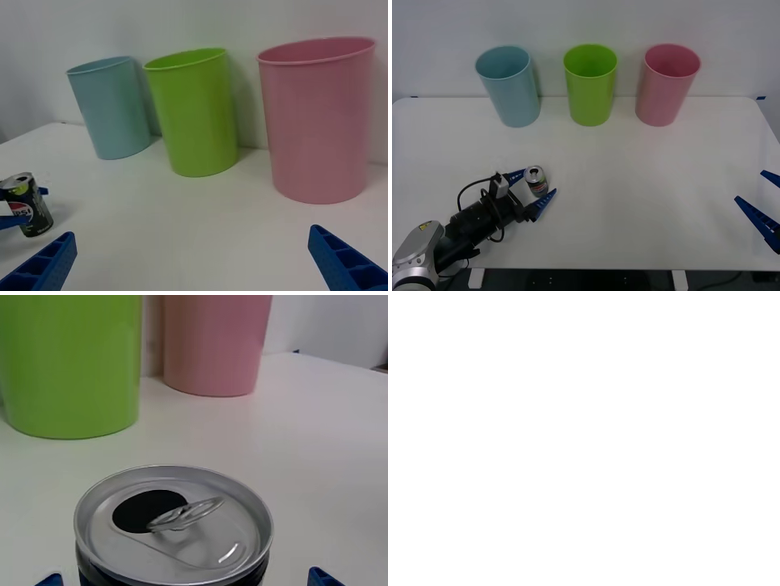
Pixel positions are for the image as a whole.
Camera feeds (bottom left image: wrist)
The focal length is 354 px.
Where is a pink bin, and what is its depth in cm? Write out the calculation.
Pixel: (220, 298)
Edges: (163, 298), (270, 304)
Size in pixels = sqrt((270 - 163)^2 + (304 - 298)^2) = 107 px
Real size ≈ 14.8 cm
Distance = focal length * real size / size in pixels = 354 * 14.8 / 107 = 49.0 cm
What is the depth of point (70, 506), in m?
0.27
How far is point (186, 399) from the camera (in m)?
0.50
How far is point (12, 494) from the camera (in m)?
0.27
